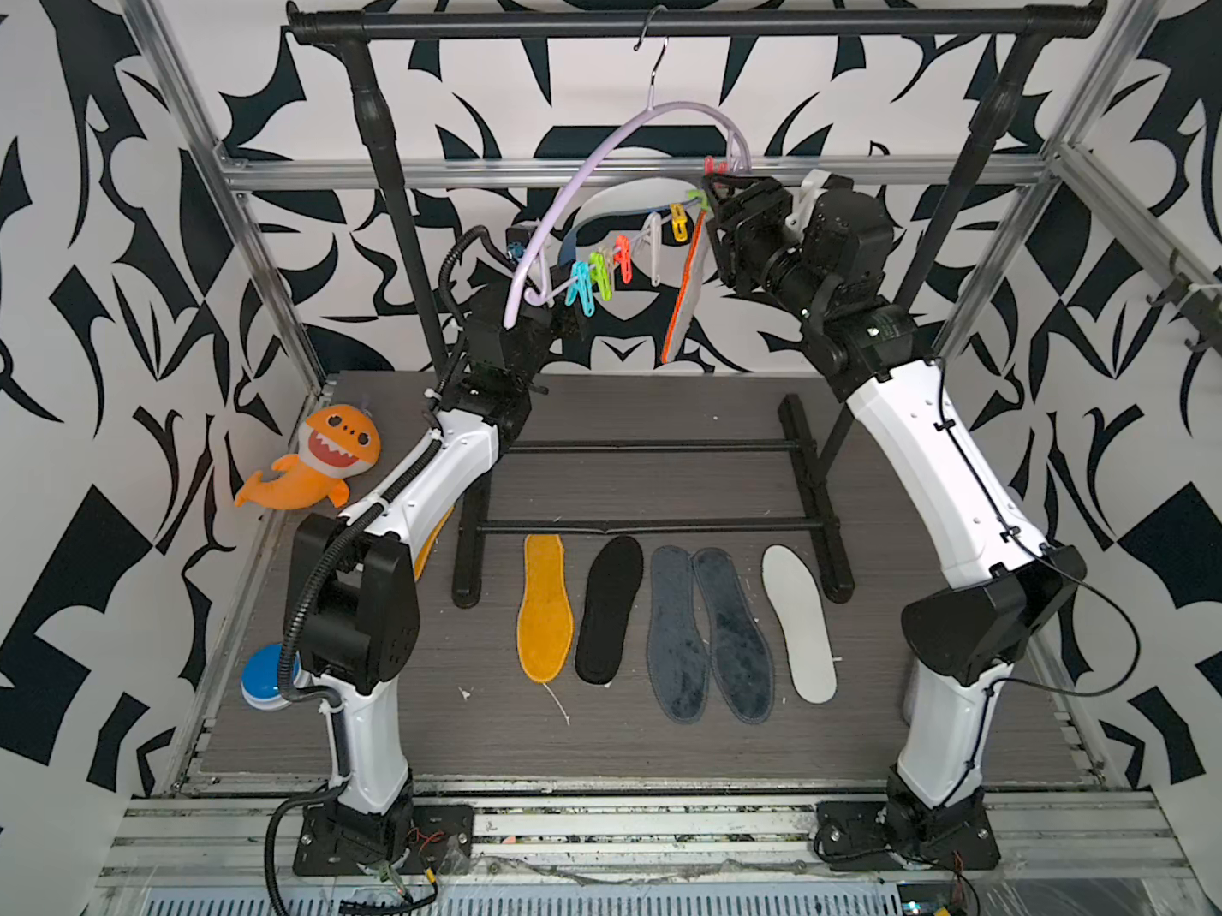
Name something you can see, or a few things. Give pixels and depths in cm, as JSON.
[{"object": "black foam insole", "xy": [616, 573], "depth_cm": 97.9}, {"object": "orange shark plush toy", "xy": [337, 442], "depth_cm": 102.4}, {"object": "black garment rack", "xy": [1026, 21], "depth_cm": 53.4}, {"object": "white cable duct", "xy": [792, 904], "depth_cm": 71.9}]
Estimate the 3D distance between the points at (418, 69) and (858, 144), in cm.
62.2
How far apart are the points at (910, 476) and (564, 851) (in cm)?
57.1
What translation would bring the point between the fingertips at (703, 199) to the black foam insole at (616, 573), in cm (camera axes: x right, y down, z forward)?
-8.5, 46.0, 27.2
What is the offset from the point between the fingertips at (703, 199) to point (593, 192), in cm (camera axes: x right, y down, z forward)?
-12.0, -3.9, 7.7
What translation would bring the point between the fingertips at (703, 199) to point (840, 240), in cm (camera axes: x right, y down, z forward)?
8.4, 9.9, -17.2
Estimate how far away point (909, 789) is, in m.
0.66
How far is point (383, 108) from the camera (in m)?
0.58
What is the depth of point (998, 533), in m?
0.49
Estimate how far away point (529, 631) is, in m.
0.92
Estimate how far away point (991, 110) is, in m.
0.59
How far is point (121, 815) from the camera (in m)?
0.77
